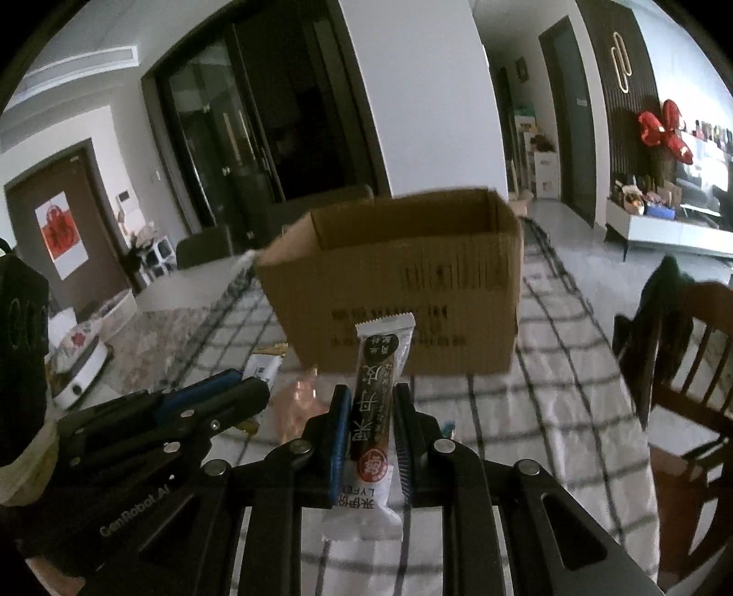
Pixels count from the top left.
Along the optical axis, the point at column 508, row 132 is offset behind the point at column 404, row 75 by 1.87 m.
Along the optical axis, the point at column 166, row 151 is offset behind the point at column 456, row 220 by 1.09 m.
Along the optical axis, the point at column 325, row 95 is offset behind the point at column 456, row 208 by 0.93 m.
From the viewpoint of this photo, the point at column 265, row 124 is 1.33 m away.
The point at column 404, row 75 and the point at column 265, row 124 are 0.87 m apart.
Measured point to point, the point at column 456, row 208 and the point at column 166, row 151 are 2.21 m apart.
